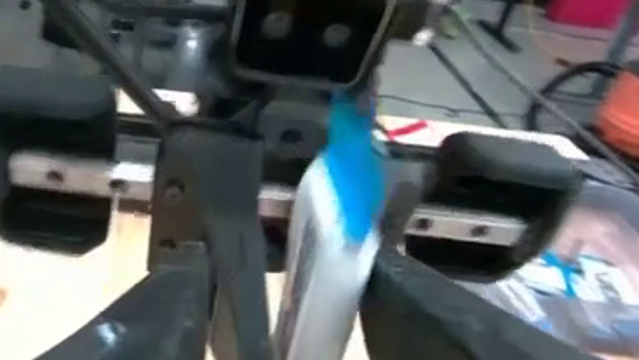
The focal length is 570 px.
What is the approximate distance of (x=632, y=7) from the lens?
3.332 metres

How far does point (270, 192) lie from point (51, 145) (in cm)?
7.0

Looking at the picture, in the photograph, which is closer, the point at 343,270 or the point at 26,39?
the point at 343,270

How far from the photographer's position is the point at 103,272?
0.427 m

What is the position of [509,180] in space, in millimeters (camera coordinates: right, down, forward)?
(55, 0, 177)

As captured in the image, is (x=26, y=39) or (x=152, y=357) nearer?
(x=152, y=357)

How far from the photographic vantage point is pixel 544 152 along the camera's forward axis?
190 millimetres

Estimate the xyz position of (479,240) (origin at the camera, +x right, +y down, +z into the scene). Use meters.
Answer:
(0.053, 0.021, 0.201)

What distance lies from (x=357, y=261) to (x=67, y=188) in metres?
0.113

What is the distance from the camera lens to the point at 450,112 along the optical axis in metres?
3.050

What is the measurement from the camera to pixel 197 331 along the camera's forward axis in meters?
0.084

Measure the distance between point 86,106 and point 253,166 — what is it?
49 mm

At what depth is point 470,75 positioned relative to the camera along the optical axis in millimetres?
3587

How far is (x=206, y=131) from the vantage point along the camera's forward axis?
0.170 m

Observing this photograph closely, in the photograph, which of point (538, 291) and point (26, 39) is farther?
point (26, 39)

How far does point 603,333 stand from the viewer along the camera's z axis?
1.559ft

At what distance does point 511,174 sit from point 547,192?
0.023 m

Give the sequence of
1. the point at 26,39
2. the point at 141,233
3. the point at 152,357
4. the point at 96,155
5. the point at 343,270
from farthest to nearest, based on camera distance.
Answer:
the point at 26,39
the point at 141,233
the point at 96,155
the point at 343,270
the point at 152,357

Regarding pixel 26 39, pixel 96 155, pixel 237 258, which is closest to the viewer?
pixel 237 258

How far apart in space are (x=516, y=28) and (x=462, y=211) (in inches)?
192.53

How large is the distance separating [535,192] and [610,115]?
3079 millimetres

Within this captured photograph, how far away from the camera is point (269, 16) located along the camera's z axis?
0.529 feet

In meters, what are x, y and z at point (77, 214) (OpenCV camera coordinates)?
(-0.084, 0.012, 0.189)
